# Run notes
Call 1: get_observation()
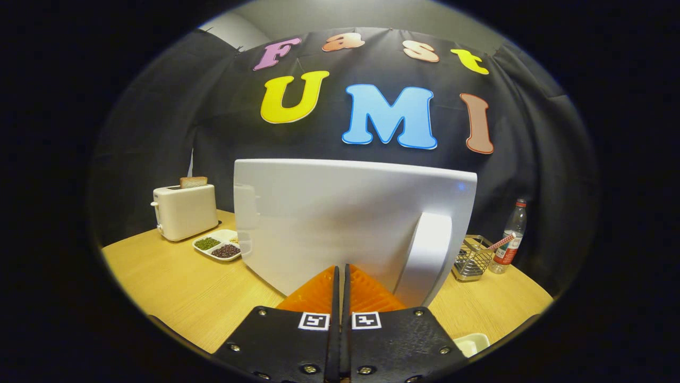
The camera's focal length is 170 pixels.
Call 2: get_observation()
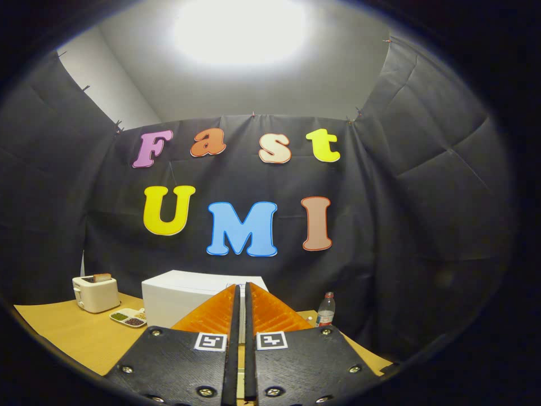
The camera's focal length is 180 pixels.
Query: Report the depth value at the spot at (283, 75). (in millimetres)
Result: 1636 millimetres
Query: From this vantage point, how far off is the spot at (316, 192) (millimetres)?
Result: 926 millimetres
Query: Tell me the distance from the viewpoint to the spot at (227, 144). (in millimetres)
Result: 1019 millimetres
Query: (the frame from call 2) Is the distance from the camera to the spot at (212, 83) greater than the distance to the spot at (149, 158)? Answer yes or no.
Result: yes
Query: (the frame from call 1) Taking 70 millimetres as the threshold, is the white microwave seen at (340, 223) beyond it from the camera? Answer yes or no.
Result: yes
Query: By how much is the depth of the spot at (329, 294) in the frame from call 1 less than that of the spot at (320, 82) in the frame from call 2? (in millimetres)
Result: 1593 millimetres
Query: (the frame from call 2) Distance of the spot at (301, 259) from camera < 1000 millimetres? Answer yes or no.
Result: yes
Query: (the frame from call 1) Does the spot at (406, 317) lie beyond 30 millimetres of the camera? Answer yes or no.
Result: yes
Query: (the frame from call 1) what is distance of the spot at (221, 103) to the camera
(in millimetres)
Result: 611 millimetres
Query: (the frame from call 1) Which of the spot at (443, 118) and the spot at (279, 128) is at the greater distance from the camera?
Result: the spot at (279, 128)
